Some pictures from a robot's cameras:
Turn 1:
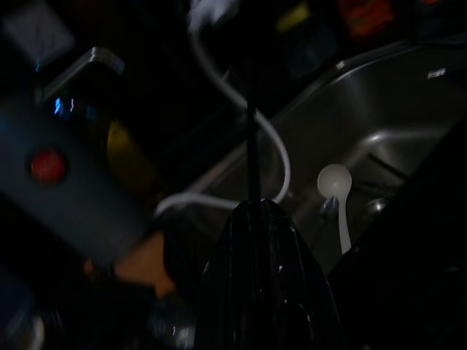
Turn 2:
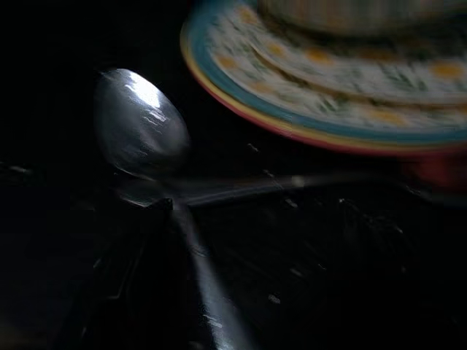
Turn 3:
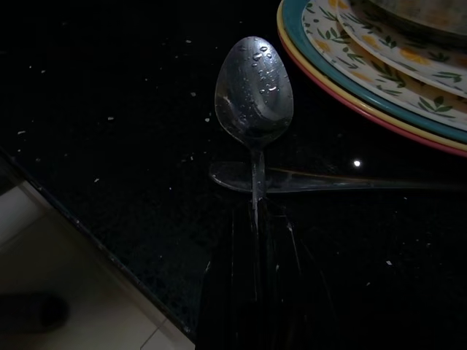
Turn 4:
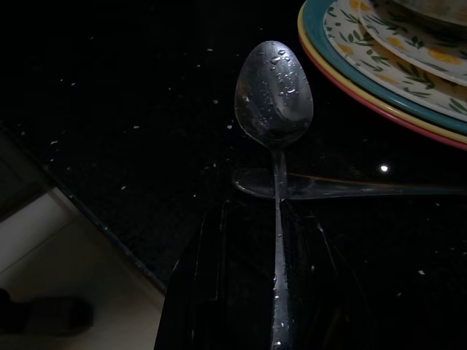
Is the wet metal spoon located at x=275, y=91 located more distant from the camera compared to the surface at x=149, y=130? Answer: No
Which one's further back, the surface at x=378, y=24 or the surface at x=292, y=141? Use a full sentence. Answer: Comparing the surface at x=378, y=24 with the surface at x=292, y=141, the object at greater depth is the surface at x=378, y=24.
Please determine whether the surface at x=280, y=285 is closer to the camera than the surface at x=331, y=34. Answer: Yes
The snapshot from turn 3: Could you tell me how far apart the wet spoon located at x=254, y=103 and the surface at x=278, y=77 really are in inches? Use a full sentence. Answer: The actual distance between the wet spoon located at x=254, y=103 and the surface at x=278, y=77 is close to 0.7 inches.
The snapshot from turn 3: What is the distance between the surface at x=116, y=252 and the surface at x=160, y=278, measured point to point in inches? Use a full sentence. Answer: The surface at x=116, y=252 and the surface at x=160, y=278 sit about 1.0 inches from each other.
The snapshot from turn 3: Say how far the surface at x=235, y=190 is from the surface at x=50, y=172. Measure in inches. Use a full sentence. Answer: The estimated distance from the surface at x=50, y=172 to the surface at x=235, y=190 is 4.0 inches.
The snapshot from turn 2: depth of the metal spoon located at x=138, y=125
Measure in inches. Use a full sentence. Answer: The metal spoon located at x=138, y=125 has a depth from the camera of 5.3 inches.
